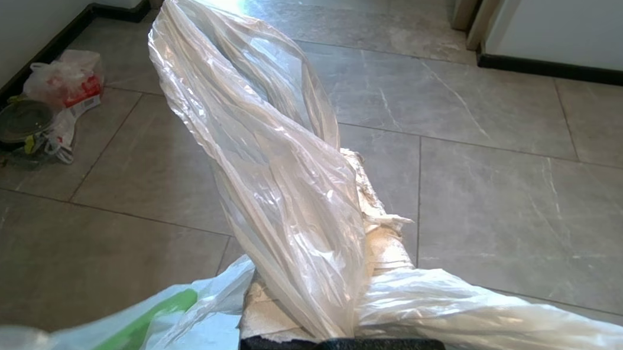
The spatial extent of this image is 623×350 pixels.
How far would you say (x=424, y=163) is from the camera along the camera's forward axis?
100.5 centimetres

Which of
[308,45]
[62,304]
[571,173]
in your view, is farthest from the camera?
[308,45]

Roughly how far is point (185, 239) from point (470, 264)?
0.620 metres

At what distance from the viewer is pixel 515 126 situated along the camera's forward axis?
3.637 ft

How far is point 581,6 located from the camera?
43.18 inches

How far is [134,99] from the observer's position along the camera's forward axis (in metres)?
1.108

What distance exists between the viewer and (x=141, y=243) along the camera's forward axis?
81.8 cm

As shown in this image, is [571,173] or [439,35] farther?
[439,35]

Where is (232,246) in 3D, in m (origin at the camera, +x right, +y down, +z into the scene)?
(-0.173, 0.156, 0.823)

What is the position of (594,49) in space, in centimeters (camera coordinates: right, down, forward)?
(84.1, -37.4, 117.9)

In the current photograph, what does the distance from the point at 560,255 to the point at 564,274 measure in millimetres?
46

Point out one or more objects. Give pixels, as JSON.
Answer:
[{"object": "trash bag", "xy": [272, 162]}]

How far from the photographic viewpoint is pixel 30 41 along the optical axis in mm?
1111

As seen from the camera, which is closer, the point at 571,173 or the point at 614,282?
the point at 614,282

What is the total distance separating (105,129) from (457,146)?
3.152 ft

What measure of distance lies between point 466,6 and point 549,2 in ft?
0.953

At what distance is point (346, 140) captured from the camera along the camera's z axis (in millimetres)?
1033

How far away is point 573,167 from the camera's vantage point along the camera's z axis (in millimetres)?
1022
